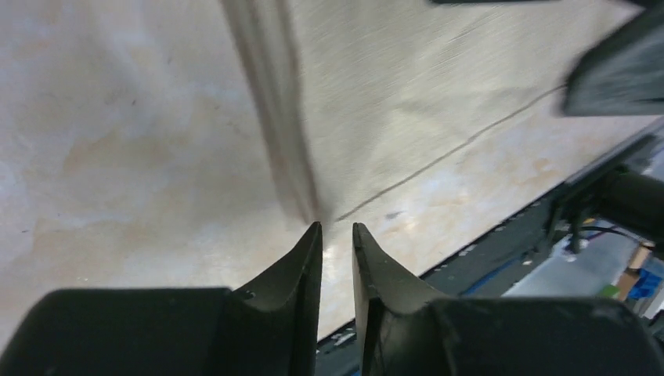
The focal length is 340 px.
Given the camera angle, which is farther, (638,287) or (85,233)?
(638,287)

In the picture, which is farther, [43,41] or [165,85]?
[165,85]

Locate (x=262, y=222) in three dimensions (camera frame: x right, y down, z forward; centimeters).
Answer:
(-3.6, 1.7, 16.5)

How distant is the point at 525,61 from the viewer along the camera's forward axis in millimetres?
216

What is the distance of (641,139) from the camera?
403 mm

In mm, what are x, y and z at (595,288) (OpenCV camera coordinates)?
(508, 198, 658)

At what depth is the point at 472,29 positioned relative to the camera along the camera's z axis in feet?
0.58

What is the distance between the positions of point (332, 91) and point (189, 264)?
0.10 metres

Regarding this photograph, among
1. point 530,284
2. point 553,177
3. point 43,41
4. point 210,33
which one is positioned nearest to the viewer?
point 43,41

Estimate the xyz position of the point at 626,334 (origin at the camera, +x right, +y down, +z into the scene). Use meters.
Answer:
(0.027, 0.014, 0.031)

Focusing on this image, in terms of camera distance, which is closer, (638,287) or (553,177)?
(553,177)

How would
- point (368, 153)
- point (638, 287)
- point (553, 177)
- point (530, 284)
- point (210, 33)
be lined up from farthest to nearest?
point (638, 287) > point (530, 284) > point (553, 177) > point (368, 153) > point (210, 33)

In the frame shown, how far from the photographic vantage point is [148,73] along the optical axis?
111 millimetres

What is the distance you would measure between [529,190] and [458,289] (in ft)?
0.37

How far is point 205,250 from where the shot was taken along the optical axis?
155 millimetres

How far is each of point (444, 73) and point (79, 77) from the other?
0.527ft

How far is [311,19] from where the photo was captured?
0.430 ft

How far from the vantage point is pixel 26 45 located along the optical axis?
93 millimetres

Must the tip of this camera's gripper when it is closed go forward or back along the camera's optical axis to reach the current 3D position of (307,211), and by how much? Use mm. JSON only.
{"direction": "forward", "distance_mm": 27}

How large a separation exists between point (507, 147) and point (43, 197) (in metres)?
0.27

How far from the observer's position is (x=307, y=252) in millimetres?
107

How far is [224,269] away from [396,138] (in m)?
0.11

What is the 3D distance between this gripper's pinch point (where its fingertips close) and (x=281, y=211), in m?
0.03

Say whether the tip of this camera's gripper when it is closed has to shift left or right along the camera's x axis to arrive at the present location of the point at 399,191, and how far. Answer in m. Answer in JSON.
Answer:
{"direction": "right", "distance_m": 0.038}

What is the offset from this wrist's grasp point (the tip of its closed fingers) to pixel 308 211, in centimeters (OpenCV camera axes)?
(-1.5, -0.7, 2.7)

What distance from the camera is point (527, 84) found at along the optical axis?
22.9 centimetres

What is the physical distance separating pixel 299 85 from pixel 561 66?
0.21 meters
